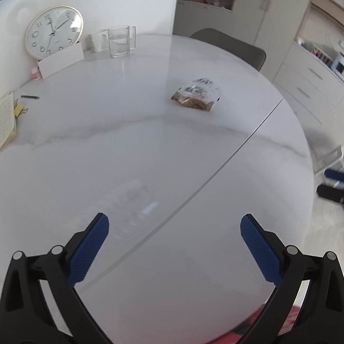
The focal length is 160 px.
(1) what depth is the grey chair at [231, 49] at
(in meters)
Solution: The z-distance from the camera to the grey chair at [231, 49] is 0.608 meters.
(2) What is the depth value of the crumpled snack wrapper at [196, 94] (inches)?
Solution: From the viewpoint of this photo, the crumpled snack wrapper at [196, 94] is 13.1 inches away.
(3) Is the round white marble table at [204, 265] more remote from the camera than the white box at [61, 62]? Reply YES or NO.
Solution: NO
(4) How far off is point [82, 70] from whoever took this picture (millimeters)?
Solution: Point [82, 70] sits 397 millimeters from the camera.
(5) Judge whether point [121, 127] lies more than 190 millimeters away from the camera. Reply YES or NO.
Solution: YES
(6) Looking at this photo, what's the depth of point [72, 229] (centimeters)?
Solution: In camera coordinates, point [72, 229] has a depth of 19.3 centimeters.
